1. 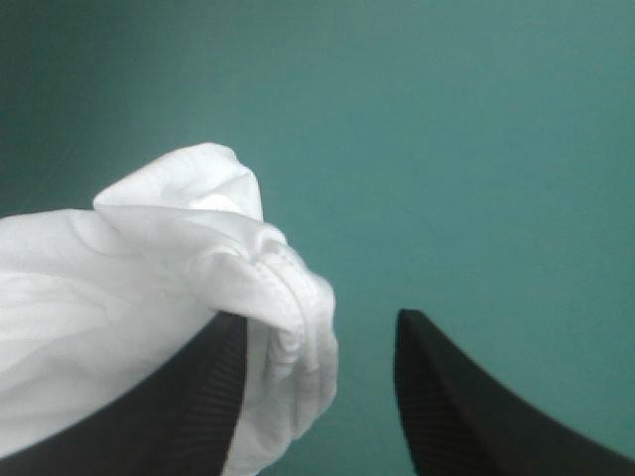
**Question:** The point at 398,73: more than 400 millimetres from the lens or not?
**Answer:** no

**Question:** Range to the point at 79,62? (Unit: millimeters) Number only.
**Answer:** 221

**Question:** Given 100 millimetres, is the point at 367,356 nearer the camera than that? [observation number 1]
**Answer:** no

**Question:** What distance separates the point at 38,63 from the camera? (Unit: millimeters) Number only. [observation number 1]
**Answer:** 217

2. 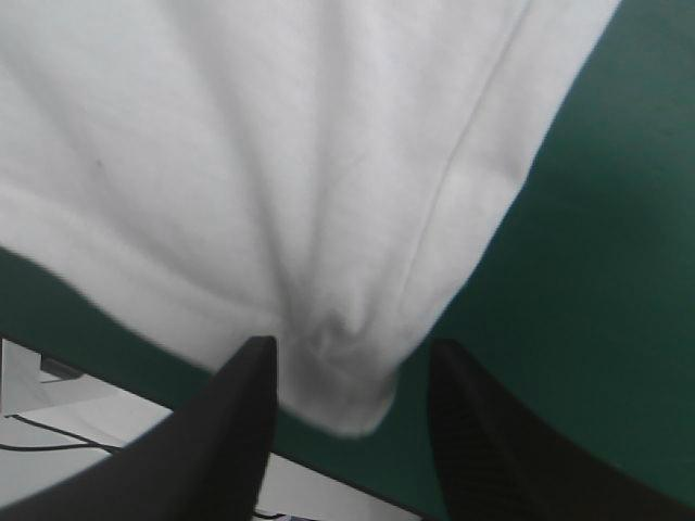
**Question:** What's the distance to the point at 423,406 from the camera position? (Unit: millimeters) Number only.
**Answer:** 143

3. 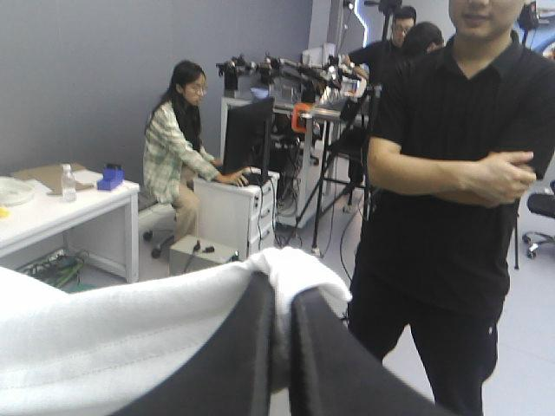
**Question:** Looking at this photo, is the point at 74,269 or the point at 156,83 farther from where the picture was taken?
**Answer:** point at 156,83

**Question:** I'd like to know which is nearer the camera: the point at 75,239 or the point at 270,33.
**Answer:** point at 75,239

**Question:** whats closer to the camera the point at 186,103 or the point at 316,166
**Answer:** point at 186,103

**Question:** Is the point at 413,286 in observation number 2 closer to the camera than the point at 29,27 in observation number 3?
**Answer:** yes

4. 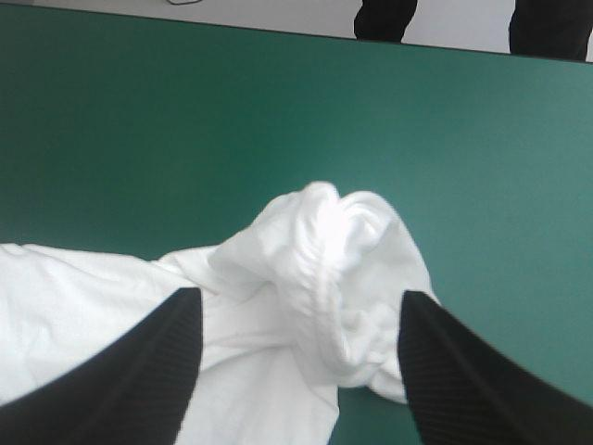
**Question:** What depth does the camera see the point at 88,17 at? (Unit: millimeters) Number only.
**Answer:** 461

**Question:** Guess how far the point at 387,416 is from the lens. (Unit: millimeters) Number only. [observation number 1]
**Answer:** 229

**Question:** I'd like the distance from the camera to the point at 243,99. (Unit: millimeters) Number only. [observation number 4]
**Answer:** 381

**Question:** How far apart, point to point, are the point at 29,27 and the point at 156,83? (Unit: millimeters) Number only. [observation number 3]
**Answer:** 982

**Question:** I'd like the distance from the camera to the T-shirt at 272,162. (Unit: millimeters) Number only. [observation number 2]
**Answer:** 117

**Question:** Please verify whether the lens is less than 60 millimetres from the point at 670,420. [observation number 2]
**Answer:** no

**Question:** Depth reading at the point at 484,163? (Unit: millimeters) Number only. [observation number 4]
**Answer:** 318

